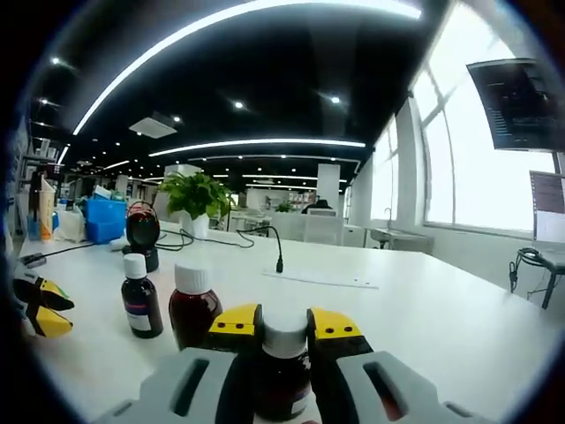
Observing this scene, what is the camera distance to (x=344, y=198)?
5.40 m

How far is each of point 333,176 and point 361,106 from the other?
2324 mm

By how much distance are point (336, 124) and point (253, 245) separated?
11.093 feet

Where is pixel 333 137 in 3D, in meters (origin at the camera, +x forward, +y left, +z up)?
(3.823, -0.943, 1.807)

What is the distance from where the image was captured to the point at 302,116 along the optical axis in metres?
3.18

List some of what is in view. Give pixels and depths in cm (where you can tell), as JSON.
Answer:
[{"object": "leafy green plant", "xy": [196, 194], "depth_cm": 74.5}, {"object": "black scanner", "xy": [141, 231], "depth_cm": 30.8}, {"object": "dark wall screen", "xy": [521, 102]}]

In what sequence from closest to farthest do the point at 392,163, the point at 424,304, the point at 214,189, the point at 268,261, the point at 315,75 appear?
the point at 424,304 → the point at 268,261 → the point at 214,189 → the point at 315,75 → the point at 392,163

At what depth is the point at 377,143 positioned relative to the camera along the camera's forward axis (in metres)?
3.71

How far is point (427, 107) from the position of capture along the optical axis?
4.914 feet

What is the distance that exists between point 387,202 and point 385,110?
1703 millimetres

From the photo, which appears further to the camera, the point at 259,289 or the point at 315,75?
the point at 315,75

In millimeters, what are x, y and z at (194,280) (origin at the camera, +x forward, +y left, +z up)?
(118, 70, -46)

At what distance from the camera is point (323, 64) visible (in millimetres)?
1866

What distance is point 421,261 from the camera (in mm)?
661

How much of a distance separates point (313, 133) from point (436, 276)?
389.4 cm

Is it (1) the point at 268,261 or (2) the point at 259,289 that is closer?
(2) the point at 259,289

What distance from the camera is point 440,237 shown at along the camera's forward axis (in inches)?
52.79

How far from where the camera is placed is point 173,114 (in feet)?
9.19
